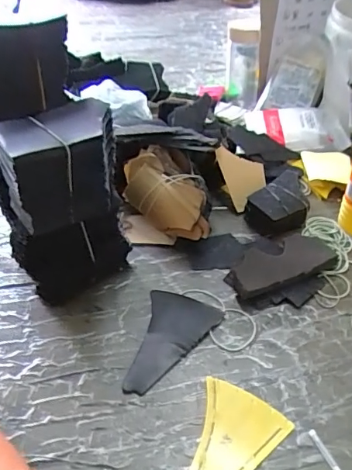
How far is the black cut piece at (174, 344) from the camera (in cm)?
47.0
